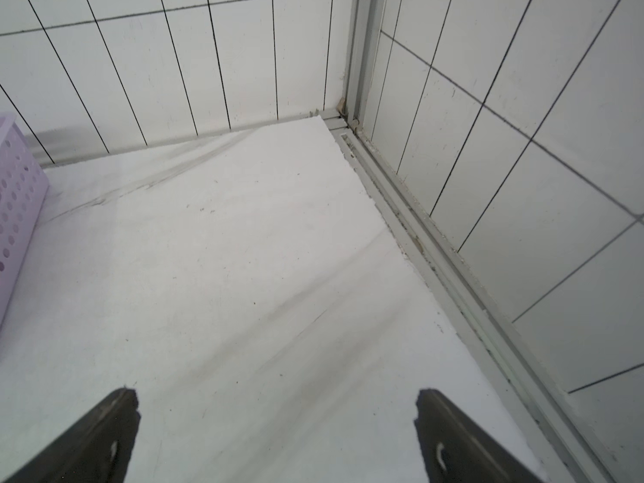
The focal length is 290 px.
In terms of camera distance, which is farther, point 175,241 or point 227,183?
point 227,183

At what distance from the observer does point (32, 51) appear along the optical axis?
283 millimetres

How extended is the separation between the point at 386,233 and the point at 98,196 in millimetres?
327

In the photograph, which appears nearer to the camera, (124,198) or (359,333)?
(359,333)

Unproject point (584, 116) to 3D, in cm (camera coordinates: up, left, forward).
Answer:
(7.7, -17.0, 22.2)

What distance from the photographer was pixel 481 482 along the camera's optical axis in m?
0.073

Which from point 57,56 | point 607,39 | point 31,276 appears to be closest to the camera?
point 607,39

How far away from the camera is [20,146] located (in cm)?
26.3

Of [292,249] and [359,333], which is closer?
[359,333]

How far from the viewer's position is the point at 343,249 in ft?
0.944

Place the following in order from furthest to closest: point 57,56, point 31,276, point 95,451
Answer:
point 57,56, point 31,276, point 95,451

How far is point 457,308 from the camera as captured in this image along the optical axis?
10.78 inches

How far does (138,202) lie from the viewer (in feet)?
0.992

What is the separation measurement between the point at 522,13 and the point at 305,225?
8.96 inches

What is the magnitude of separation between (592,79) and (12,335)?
453 mm

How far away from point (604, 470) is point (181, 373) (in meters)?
0.310

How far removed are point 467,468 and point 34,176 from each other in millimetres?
433

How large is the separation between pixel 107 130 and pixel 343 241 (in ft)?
1.176

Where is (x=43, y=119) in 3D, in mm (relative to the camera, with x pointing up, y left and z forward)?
(150, 365, 325)

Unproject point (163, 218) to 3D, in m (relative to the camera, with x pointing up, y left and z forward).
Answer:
(0.023, 0.173, 0.291)

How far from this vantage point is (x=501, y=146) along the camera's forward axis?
284 mm

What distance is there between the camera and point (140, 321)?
22.1cm

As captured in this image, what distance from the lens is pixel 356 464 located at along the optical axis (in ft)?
0.607
